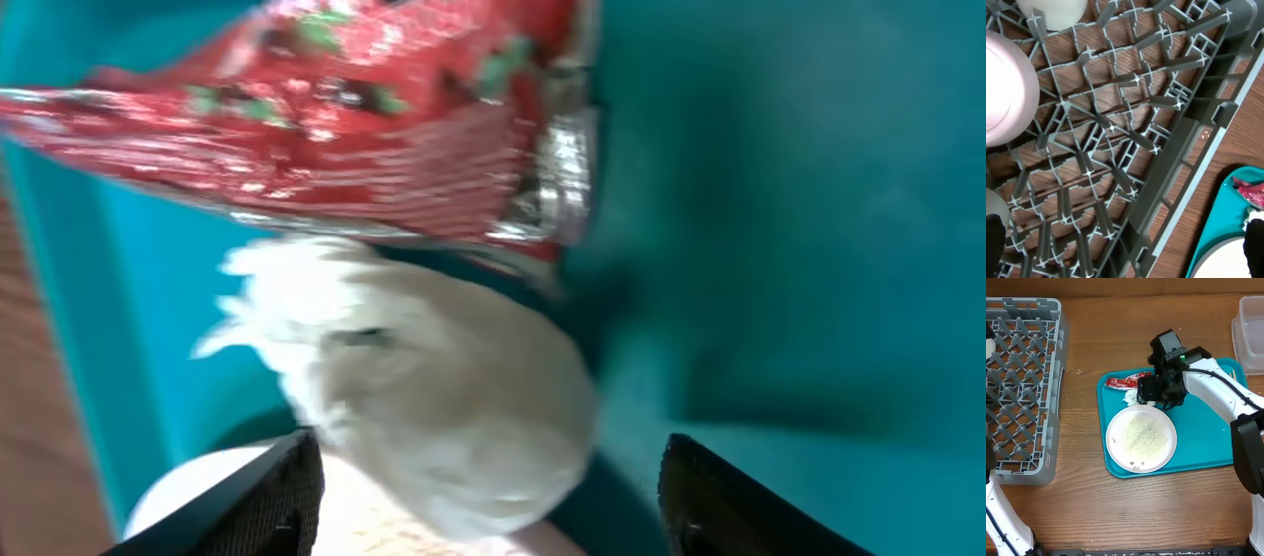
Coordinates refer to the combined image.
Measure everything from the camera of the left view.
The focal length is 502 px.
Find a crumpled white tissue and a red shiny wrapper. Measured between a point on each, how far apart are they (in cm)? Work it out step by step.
Crumpled white tissue: at (431, 386), depth ≈ 9.2 cm
Red shiny wrapper: at (340, 107), depth ≈ 9.4 cm
Offset across the image ≈ 5.5 cm
Depth offset = 9.4 - 9.2 = 0.2 cm
Distance = √(offset across the image² + depth offset²) = √(5.5² + 0.2²) = 5.5 cm
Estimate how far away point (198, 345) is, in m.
0.148
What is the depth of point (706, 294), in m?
0.101
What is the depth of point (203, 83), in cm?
9.8
